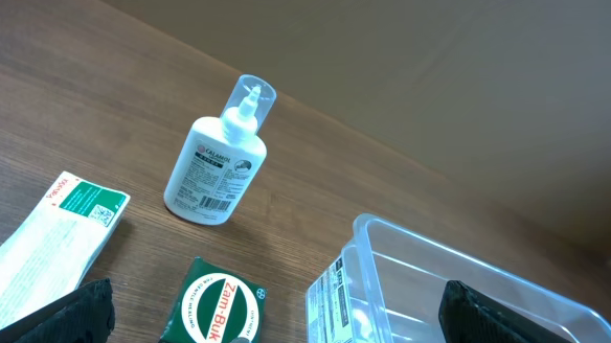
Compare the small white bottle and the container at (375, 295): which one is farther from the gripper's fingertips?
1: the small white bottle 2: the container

1

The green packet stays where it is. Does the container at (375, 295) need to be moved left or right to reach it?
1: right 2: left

2

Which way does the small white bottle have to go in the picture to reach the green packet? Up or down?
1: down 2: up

1

